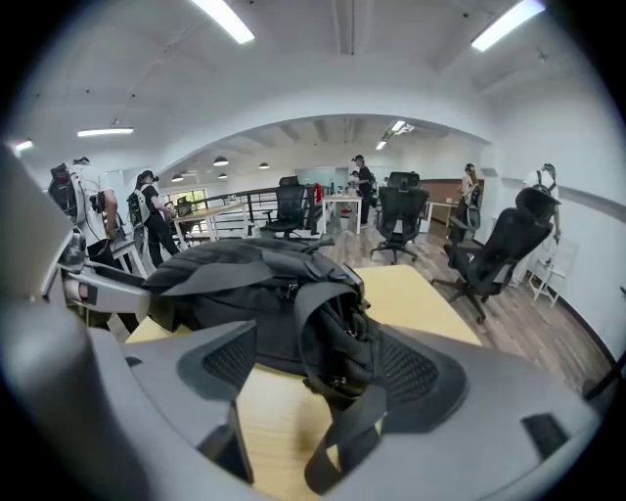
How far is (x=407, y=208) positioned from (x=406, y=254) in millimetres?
894

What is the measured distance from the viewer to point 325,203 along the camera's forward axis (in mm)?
2828

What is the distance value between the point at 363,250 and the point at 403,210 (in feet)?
3.120

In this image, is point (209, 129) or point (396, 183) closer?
point (396, 183)

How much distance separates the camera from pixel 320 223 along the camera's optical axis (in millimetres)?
3314

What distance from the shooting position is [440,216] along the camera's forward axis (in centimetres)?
401.0

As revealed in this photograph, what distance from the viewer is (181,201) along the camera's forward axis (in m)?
2.827

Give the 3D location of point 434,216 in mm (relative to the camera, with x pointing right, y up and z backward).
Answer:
(4237, 1247, -4338)

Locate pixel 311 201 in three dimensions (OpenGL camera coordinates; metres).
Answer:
(-0.073, 0.904, -2.543)

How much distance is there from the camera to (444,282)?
47.57 inches

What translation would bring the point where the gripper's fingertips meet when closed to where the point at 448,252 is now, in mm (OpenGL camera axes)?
(1269, 42, -1015)

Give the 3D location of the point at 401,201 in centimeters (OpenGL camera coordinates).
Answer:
(91.3, 53.9, -139.5)

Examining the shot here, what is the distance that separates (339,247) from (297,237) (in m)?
0.810

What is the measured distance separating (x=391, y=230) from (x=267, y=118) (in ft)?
8.938

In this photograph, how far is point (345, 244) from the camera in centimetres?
255.8

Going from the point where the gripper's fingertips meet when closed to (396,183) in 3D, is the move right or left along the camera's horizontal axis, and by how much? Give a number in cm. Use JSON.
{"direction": "right", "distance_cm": 84.5}

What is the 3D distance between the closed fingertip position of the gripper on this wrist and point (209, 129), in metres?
3.896

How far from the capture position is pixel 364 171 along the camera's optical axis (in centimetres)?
293.9

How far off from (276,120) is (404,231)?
2.675 m

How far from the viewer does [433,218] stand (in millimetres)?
4406

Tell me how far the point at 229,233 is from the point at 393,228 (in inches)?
133.60

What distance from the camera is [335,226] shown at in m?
3.646
